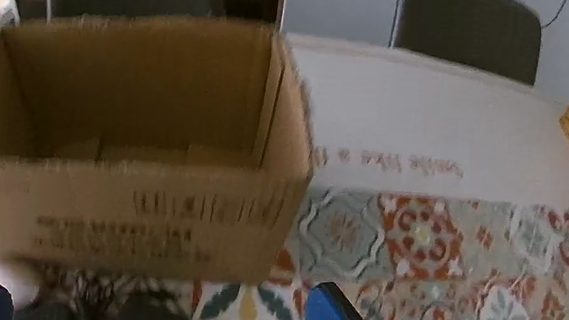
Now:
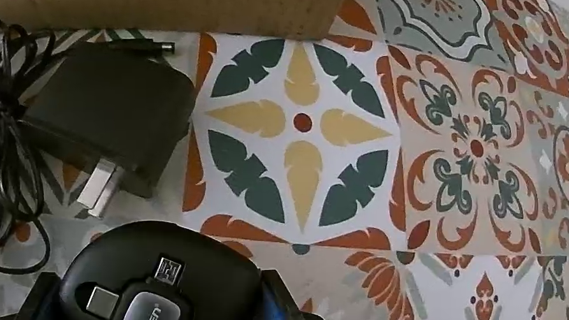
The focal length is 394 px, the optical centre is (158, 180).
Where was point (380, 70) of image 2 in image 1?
[295, 297]
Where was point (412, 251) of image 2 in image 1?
out of view
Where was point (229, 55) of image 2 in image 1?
[209, 295]
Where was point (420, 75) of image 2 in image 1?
hidden
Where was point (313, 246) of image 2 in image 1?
out of view
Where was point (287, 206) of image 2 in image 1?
out of view
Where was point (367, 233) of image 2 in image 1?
out of view
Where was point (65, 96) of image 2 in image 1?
out of view
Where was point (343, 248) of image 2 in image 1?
out of view
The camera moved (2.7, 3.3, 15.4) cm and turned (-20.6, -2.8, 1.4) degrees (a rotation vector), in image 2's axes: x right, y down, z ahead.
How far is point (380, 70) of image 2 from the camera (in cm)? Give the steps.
Same point in image 1: (295, 297)
Lens distortion: too large to triangulate
Estimated depth ≈ 15.7 cm
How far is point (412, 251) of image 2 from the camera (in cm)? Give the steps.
Same point in image 1: out of view, so can't triangulate
Estimated depth ≈ 13.2 cm
